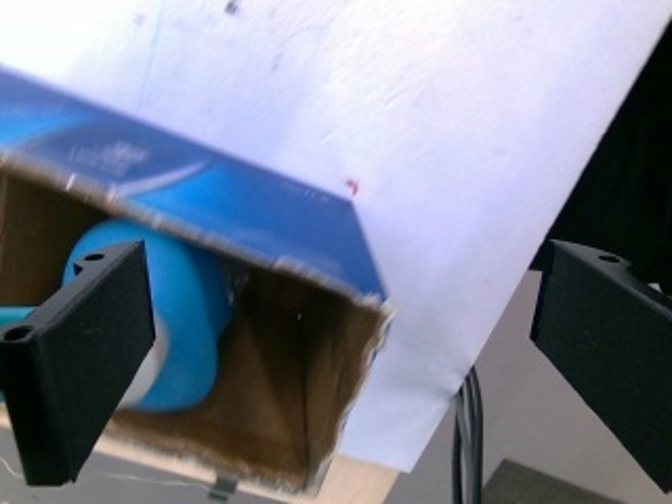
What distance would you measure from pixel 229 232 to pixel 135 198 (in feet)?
0.111

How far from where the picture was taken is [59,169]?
0.476ft

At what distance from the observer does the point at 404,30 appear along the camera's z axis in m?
0.287

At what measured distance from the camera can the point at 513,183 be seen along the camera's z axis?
1.070 ft

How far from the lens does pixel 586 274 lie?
0.094 m

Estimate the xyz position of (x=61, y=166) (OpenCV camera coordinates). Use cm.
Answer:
(-9.3, -2.9, 14.7)

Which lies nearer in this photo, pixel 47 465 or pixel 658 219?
pixel 47 465

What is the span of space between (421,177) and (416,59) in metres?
0.076

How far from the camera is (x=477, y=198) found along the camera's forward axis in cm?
32.8

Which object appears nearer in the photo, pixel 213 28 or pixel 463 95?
pixel 213 28

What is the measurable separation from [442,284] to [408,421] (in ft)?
0.412

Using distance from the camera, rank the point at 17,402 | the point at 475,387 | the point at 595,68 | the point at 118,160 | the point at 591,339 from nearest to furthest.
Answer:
the point at 17,402, the point at 591,339, the point at 118,160, the point at 595,68, the point at 475,387

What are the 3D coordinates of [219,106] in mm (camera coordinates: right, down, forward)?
(-77, -96, 293)

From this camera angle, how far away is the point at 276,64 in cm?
28.8

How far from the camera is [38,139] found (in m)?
0.163

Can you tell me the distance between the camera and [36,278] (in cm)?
20.5

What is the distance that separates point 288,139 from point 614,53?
0.215m

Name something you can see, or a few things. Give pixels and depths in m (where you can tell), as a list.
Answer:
- bottle (187, 316)
- box (257, 211): 0.201 m
